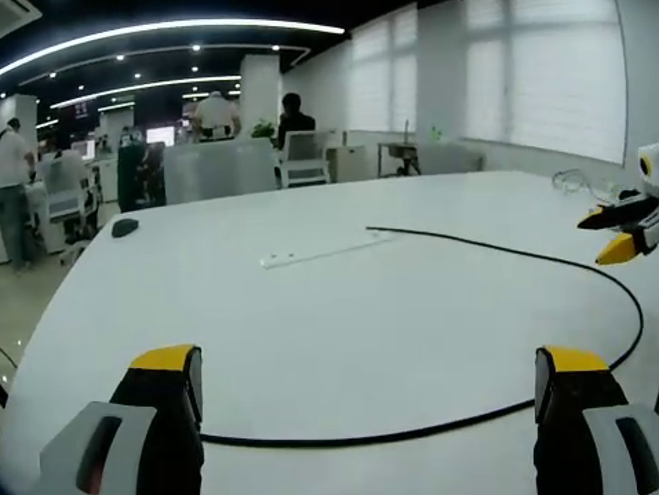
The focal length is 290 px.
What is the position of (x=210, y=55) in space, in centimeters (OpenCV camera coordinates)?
(-272.8, -398.0, 490.4)

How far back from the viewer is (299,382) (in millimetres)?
275

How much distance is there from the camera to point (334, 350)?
318 mm

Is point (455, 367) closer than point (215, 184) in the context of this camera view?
Yes

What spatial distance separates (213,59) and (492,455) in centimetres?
699.7

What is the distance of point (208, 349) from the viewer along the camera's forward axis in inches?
12.39

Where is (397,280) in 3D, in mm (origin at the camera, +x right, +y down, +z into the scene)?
(109, 54, 461)

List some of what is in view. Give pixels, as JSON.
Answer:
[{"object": "cable", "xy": [375, 439]}]

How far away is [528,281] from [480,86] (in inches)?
108.08

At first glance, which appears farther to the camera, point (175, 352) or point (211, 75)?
point (211, 75)

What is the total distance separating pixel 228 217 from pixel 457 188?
92.4 cm

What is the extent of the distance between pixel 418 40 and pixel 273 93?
3759 mm

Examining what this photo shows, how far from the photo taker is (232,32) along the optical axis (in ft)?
13.094

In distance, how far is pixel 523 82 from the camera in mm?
1854

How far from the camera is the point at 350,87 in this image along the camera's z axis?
4.306 metres

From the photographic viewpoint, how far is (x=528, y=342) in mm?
285

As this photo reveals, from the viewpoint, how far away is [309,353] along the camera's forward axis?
1.033ft

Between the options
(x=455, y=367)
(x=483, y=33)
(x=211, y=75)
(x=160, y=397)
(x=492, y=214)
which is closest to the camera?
(x=160, y=397)
